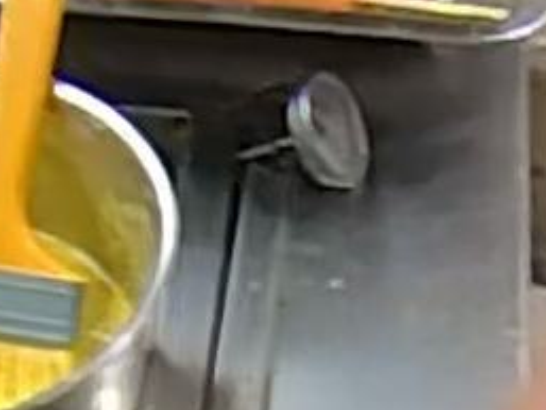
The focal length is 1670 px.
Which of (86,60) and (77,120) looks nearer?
(77,120)

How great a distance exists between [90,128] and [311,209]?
130mm

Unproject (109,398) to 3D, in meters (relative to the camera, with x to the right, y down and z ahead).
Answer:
(-0.066, 0.078, 0.687)

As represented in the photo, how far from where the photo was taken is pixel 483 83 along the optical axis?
0.876 meters

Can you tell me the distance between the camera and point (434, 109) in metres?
0.884

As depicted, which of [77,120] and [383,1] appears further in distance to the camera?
[383,1]

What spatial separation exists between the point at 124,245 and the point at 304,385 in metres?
0.139

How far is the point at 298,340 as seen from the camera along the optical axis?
796mm

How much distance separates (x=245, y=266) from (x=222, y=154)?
58 mm

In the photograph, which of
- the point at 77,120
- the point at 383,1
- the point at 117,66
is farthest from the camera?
the point at 117,66

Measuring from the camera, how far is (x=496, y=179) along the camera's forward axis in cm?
79.6

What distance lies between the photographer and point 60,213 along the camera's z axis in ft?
2.451

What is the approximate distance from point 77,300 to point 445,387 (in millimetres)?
212

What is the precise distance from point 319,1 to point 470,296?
0.159 m

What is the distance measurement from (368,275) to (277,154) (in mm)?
73

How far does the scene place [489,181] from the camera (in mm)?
795

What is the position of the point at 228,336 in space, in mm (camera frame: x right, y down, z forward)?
(-21, 62, 791)

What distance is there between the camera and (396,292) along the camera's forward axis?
31.33 inches

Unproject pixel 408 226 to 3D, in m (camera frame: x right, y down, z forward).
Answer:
(0.064, 0.010, 0.787)

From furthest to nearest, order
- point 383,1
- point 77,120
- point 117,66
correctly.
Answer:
point 117,66
point 383,1
point 77,120

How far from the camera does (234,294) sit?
78.7 cm

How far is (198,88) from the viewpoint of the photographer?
33.93 inches
